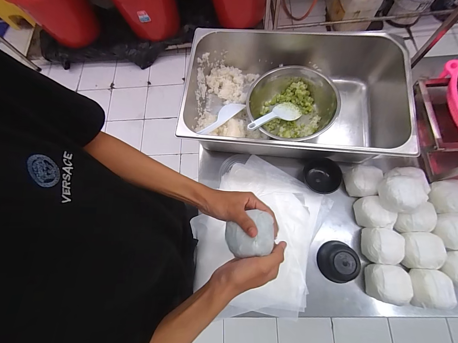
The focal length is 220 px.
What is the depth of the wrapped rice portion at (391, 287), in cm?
48.3
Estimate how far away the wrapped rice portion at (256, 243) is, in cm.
34.5
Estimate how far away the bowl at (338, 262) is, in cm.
50.8
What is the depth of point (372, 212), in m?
0.50
